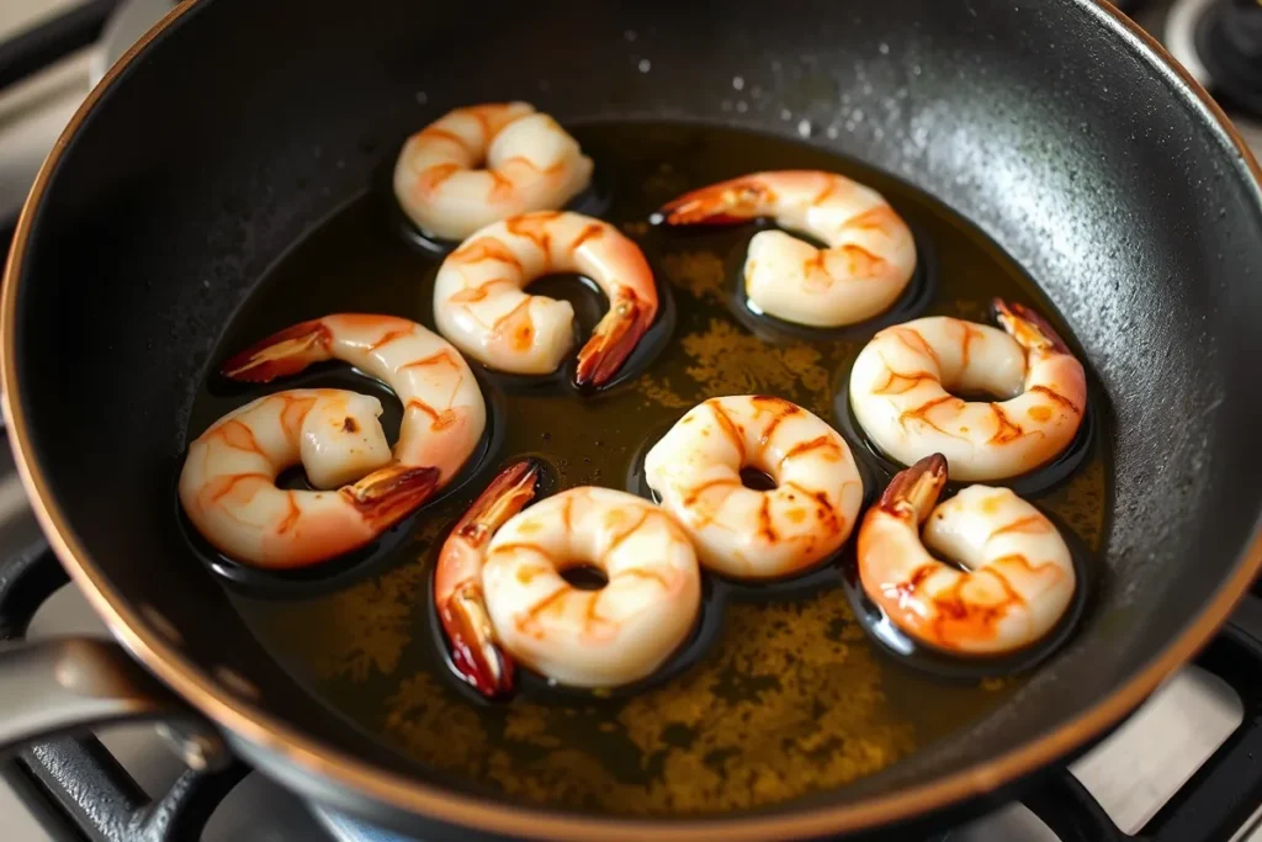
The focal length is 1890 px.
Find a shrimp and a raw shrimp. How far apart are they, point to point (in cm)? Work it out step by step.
Shrimp: at (328, 462), depth: about 42.4 cm
Raw shrimp: at (394, 364), depth: about 44.1 cm
Difference across the image: about 2.6 cm
Depth difference = 44.1 - 42.4 = 1.7 cm
Distance = sqrt(difference across the image^2 + depth difference^2) = sqrt(2.6^2 + 1.7^2) = 3.1 cm
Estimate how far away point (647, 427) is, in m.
0.444
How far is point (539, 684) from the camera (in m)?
0.401
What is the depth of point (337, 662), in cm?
40.7
